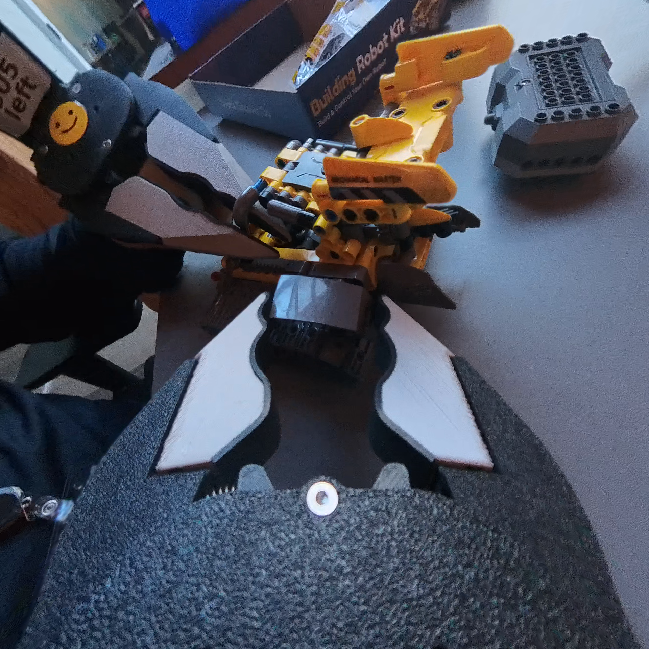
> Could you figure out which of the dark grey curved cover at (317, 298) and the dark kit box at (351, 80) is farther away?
That would be the dark kit box.
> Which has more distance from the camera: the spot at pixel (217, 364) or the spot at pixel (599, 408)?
the spot at pixel (599, 408)
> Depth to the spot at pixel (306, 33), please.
Close to 486 millimeters.
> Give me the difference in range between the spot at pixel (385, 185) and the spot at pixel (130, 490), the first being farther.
About 38 millimeters.
